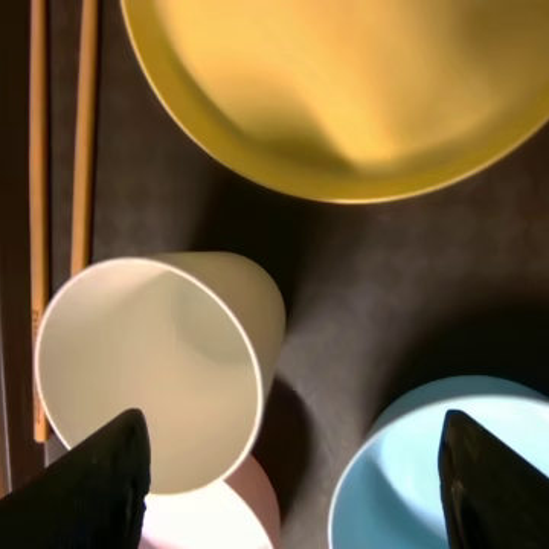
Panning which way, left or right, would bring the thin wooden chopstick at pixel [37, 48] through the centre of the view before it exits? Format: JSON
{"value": "left"}
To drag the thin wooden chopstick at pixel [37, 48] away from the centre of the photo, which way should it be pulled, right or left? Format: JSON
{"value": "left"}
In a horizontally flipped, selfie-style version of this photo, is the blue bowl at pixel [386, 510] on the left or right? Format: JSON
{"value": "left"}
